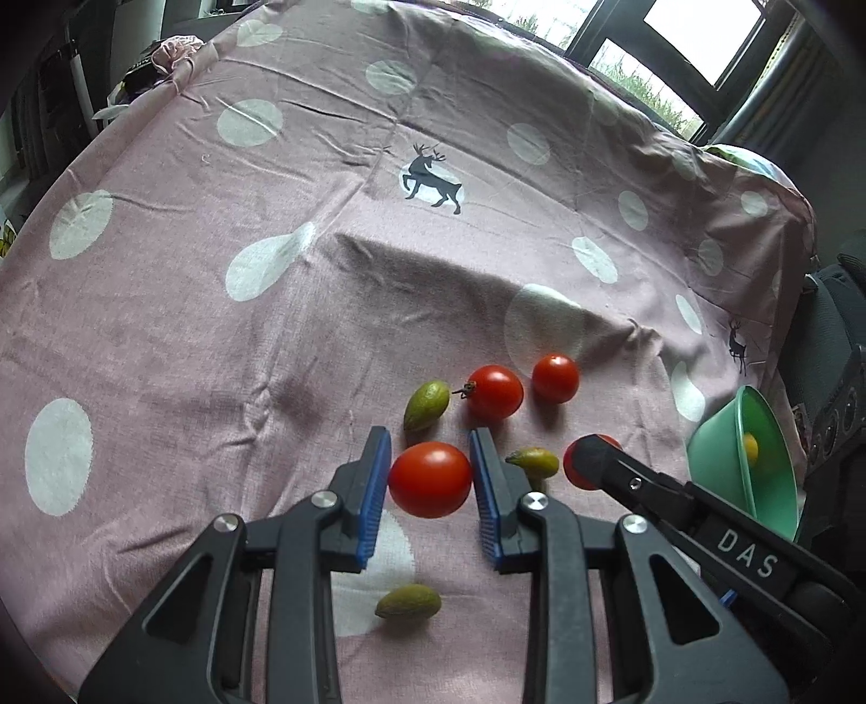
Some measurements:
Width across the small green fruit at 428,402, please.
About 18 mm.
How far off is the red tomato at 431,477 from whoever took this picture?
Close to 101 mm.
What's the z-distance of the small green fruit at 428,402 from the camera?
Roughly 167 mm from the viewpoint.
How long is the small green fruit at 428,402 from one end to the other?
My estimate is 32 mm.
